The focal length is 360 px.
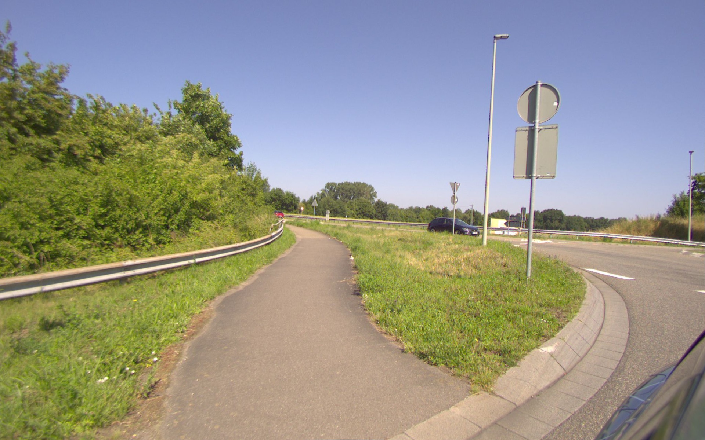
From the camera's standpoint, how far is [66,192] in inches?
339

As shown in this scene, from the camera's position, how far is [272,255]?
1149cm

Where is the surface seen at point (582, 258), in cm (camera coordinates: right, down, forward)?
(805, 142, 1249)

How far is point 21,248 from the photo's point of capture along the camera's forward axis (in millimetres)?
6994

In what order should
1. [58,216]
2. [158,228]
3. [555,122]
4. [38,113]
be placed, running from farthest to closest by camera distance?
[38,113]
[158,228]
[58,216]
[555,122]

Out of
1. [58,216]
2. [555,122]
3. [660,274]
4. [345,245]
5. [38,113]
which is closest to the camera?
[555,122]

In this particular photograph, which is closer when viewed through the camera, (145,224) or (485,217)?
(145,224)

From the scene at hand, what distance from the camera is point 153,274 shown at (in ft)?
26.0

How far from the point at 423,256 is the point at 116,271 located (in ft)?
33.8

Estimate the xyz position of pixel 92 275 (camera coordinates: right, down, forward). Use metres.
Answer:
(-4.55, 1.02, 6.50)

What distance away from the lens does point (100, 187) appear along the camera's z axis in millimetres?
9050

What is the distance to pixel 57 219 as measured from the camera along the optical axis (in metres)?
7.75

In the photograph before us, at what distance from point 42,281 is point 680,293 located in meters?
11.2

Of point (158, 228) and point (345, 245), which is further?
point (345, 245)

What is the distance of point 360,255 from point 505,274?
4.67 meters

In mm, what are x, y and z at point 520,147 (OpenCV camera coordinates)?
(3401, -1288, 7196)

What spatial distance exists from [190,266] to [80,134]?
27.7 feet

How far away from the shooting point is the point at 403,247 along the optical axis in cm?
1655

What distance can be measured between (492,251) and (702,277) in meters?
4.83

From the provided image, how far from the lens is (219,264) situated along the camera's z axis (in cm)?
902

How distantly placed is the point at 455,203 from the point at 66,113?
19.8 m

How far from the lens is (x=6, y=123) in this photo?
12344 millimetres

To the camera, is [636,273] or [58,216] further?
[636,273]
